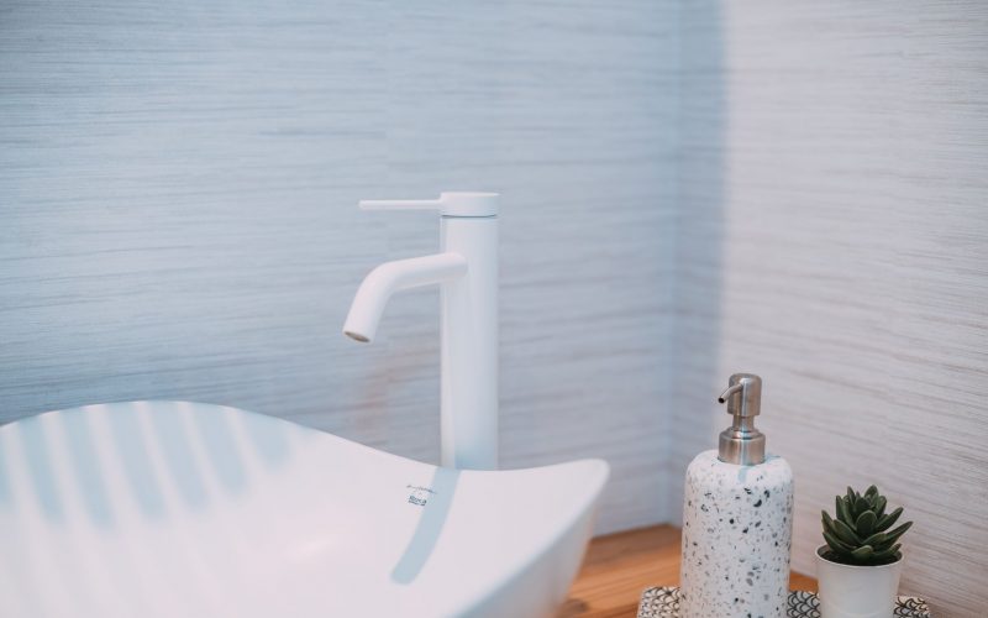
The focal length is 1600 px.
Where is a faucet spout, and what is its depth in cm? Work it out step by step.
Pixel: (397, 283)
Edge pixels: (343, 324), (453, 252)
Size in the image = sqrt((453 - 343)**2 + (324 - 252)**2) = 131 px
Physical size ~ 10.0 cm
Distance = focal length * physical size / size in the image = 1600 * 10.0 / 131 = 122.1 cm
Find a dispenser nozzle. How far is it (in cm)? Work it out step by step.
Pixel: (744, 422)
Edge pixels: (741, 465), (744, 373)
Size in the image = sqrt((744 - 741)**2 + (465 - 373)**2) = 92 px
Physical size ~ 7.4 cm
Distance = focal length * physical size / size in the image = 1600 * 7.4 / 92 = 128.7 cm
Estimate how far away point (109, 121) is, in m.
1.342
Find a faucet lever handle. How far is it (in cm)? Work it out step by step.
Pixel: (441, 204)
Edge pixels: (358, 204), (497, 204)
Size in the image = 497 - 358 = 139 px
Physical size ~ 11.5 cm
Distance = focal length * physical size / size in the image = 1600 * 11.5 / 139 = 132.4 cm
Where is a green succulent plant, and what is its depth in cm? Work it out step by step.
Pixel: (862, 530)
Edge pixels: (824, 535), (912, 523)
Size in the image = sqrt((912 - 824)**2 + (535 - 523)**2) = 89 px
Physical size ~ 7.4 cm
Distance = focal length * physical size / size in the image = 1600 * 7.4 / 89 = 133.0 cm
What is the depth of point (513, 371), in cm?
155.8
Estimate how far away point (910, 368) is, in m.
1.408
